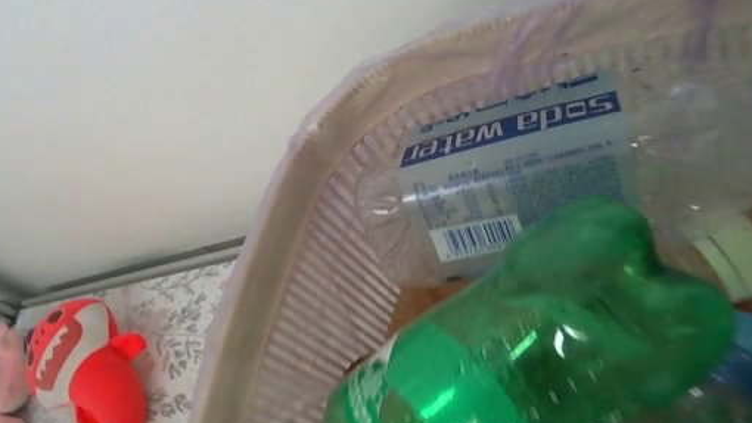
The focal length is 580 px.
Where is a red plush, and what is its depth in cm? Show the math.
Pixel: (78, 352)
Edge pixels: (30, 375), (136, 375)
Size in pixels = 136 - 30 = 106 px
Real size ≈ 12.5 cm
Depth = focal length × real size / size in pixels = 580 × 12.5 / 106 = 68.4 cm
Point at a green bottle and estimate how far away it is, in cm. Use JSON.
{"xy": [583, 335], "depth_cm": 15.4}
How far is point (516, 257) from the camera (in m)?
0.178
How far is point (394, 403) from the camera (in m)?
0.168
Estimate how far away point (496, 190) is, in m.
0.202
